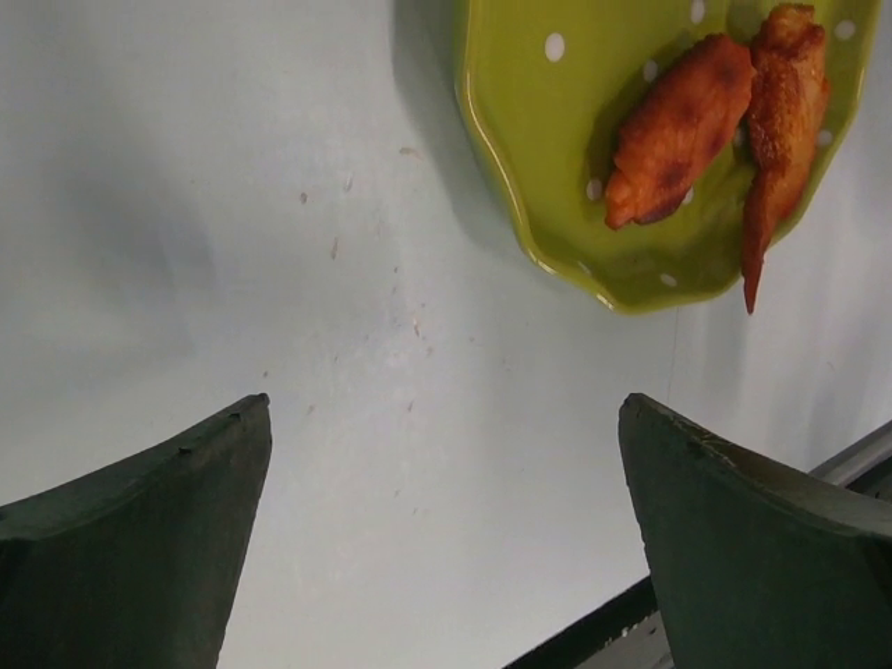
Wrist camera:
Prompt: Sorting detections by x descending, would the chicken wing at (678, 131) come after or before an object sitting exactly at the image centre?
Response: before

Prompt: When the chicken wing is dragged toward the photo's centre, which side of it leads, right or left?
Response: left

